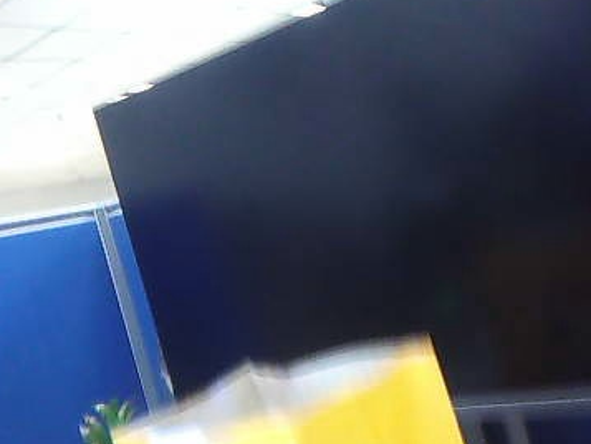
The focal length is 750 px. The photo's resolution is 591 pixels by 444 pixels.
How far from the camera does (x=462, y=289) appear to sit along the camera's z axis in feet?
1.989

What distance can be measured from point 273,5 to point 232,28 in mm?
295

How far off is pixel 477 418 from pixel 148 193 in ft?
1.312

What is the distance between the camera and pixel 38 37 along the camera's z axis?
4155 millimetres

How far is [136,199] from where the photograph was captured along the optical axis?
80.1 centimetres

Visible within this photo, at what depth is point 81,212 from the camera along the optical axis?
3.406 feet

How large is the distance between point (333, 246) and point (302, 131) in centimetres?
10.4

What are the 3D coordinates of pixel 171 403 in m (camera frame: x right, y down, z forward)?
(-0.178, 0.260, 1.073)

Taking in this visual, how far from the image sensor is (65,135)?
15.861 ft

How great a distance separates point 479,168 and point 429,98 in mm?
67

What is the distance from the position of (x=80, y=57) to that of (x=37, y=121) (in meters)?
0.612

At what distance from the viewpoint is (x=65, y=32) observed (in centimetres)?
415.5

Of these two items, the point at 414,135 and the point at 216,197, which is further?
the point at 216,197

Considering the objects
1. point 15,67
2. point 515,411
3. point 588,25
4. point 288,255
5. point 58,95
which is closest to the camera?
point 588,25

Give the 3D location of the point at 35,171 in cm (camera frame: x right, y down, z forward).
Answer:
(-168.5, -32.4, 496.5)

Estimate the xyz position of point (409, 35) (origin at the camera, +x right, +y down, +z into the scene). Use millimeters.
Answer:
(88, -143, 588)

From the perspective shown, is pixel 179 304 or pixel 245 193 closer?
pixel 245 193

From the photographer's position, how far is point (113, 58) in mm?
4525

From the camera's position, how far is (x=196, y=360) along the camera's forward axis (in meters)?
0.799

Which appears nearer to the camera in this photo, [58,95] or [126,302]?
[126,302]

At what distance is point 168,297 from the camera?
80.5cm

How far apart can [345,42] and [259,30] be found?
0.302 ft

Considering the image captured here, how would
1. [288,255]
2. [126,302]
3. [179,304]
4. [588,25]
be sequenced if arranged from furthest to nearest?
[126,302], [179,304], [288,255], [588,25]
